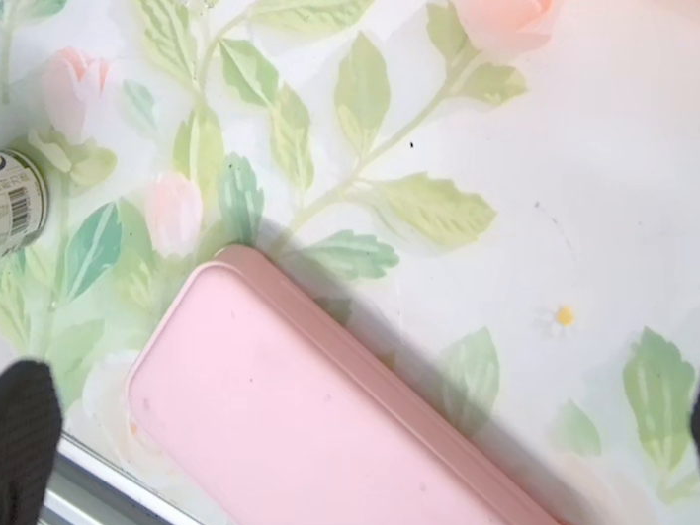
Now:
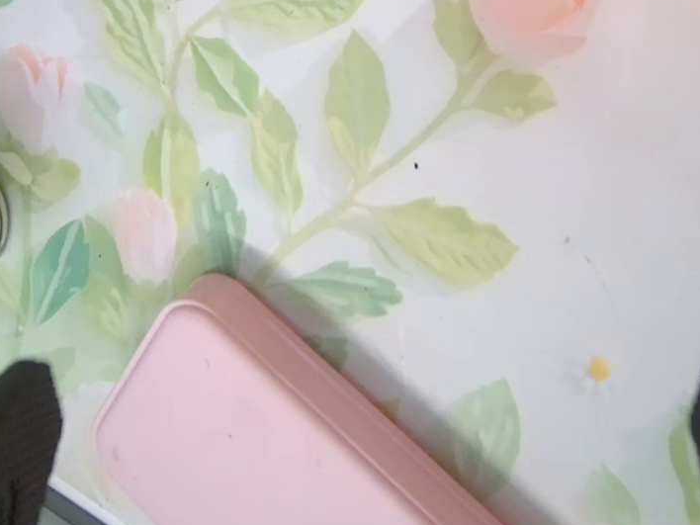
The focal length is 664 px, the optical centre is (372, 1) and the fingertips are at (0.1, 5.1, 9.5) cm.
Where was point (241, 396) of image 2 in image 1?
[264, 345]
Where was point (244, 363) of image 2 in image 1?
[266, 312]
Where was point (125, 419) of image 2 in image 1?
[156, 371]
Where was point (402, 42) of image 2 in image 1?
[400, 41]
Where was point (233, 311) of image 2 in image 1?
[255, 272]
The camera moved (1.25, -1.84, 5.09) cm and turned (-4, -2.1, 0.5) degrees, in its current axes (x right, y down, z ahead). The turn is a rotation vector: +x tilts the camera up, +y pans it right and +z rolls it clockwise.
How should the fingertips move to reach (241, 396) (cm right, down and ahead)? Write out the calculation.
Same point in image 1: (264, 345)
Lens distortion: small
With the camera's turn undone = (264, 345) rotated by (4, 2.1, -0.5) degrees = (295, 287)
Parallax in y = 287 - 396 = -109 px
Pixels from centre = 287 - 1 = 286 px
Depth = (focal length × move down - pixels from centre × move ahead) / parallax = (664 × (-1.84) - 286 × 5.09) / (-109) = (-1221.76 - 1455.74) / (-109) = -2677.5 / (-109) = 24.6 cm
Right of the camera ≈ -4.8 cm
Down from the camera ≈ 13.6 cm
Offset = (right, down, depth) - fingertips = (-4.8, 13.6, 24.6) - (0.1, 5.1, 9.5) = (-4.9, 8.5, 15.1) cm
Between the fingers? no
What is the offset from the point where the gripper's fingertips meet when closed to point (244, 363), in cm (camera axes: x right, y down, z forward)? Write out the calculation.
Same point in image 1: (266, 312)
Lens distortion: small
With the camera's turn undone = (266, 312) rotated by (4, 2.1, -0.5) degrees = (296, 257)
Parallax in y = 257 - 363 = -106 px
Pixels from centre = 257 - 1 = 256 px
Depth = (focal length × move down - pixels from centre × move ahead) / parallax = (664 × (-1.84) - 256 × 5.09) / (-106) = (-1221.76 - 1303.04) / (-106) = -2524.8 / (-106) = 23.8 cm
Right of the camera ≈ -4.6 cm
Down from the camera ≈ 12.1 cm
Offset = (right, down, depth) - fingertips = (-4.6, 12.1, 23.8) - (0.1, 5.1, 9.5) = (-4.7, 7.0, 14.3) cm
Between the fingers? no
